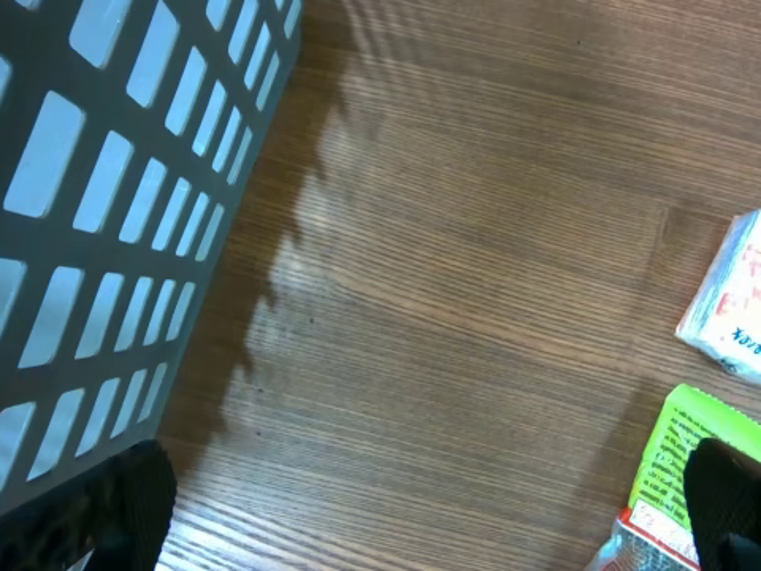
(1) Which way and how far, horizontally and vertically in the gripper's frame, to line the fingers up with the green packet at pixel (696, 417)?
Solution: 0.130 metres to the right / 0.096 metres down
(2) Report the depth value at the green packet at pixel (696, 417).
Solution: 0.251 metres
